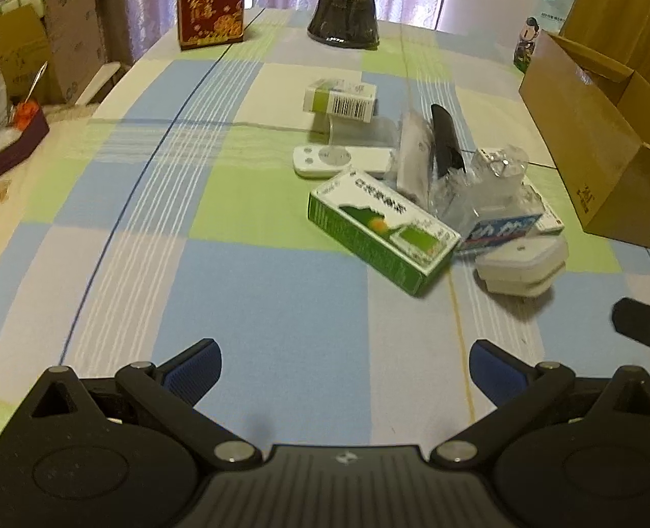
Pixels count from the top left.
Operator: Pick the nearer of the dark domed container at column 344, row 19 and the white-green carton at column 340, row 98.
Robot: The white-green carton
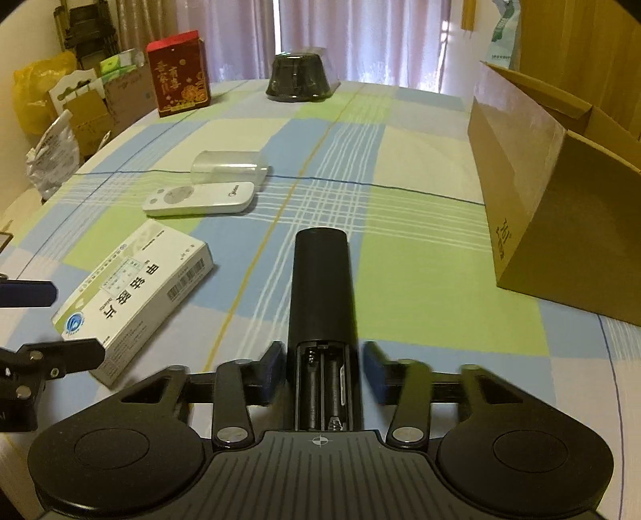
Operator: Pick the nearer of the black remote at column 321, row 288 and pixel column 250, row 190.
Robot: The black remote at column 321, row 288
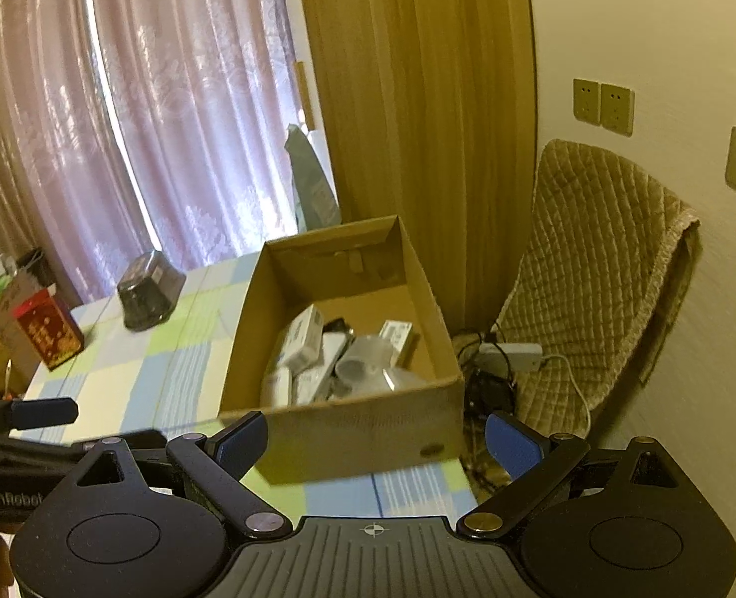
Operator: Pick the nearer of the quilted cover at column 594, row 289 and the power strip at column 512, row 354.
Robot: The quilted cover
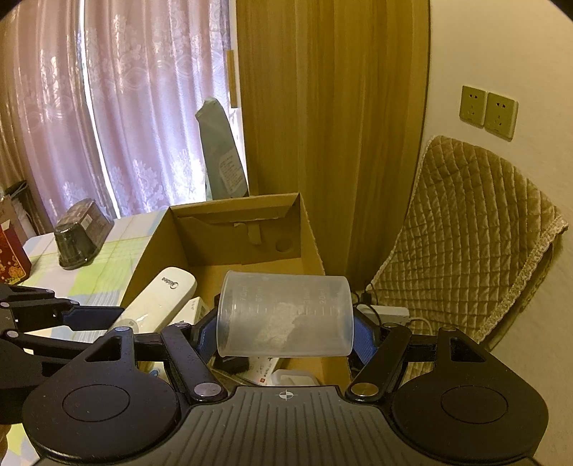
Operator: Pick the nearer of pixel column 176, row 179 and the dark plastic tub at column 81, row 233.
Robot: The dark plastic tub at column 81, row 233
